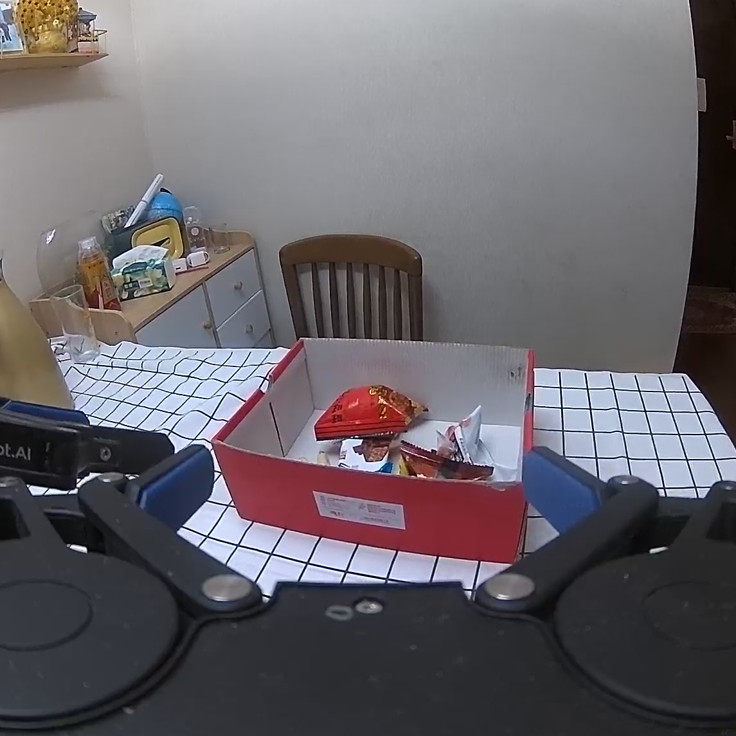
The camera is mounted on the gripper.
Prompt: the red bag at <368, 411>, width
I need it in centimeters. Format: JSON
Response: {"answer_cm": 5.5}

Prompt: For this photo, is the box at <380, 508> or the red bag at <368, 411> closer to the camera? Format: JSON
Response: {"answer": "box"}

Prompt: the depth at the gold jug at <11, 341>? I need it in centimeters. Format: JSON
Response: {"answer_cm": 54.1}

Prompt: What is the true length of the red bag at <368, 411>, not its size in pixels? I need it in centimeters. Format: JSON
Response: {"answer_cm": 12.1}

